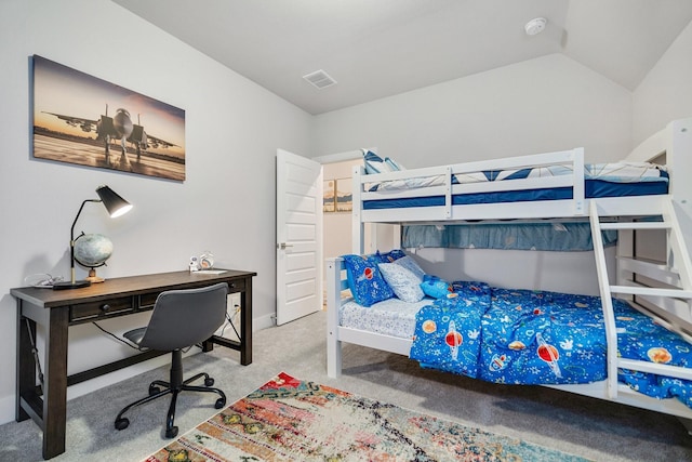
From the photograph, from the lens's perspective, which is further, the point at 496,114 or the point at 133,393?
the point at 496,114

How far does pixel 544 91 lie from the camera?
113 inches

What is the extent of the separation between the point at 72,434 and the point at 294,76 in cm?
323

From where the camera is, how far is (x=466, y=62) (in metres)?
2.97

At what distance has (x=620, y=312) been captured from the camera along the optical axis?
1.92 m

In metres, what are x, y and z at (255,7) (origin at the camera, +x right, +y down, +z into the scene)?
(-0.65, -1.60, 2.21)

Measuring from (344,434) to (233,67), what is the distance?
10.6 feet

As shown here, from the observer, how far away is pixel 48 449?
4.58 feet

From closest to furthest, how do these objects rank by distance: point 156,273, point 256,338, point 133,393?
1. point 133,393
2. point 156,273
3. point 256,338

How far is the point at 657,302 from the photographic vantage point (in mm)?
1624

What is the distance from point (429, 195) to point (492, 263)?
53.1 inches

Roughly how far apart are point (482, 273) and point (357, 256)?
5.01 feet

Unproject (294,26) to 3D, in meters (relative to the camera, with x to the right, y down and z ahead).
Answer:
(-0.41, -1.61, 2.44)

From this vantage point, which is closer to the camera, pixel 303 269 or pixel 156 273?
pixel 156 273

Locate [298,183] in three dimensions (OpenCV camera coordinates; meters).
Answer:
(-0.57, -0.57, 3.71)

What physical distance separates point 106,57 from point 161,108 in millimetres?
430

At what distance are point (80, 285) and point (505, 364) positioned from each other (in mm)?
2375

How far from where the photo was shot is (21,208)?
1.76 meters

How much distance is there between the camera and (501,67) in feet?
10.0

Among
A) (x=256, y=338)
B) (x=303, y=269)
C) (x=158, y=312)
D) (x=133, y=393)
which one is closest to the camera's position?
(x=158, y=312)

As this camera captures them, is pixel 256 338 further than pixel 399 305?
Yes

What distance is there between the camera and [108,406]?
72.8 inches

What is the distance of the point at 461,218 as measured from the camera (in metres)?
2.08
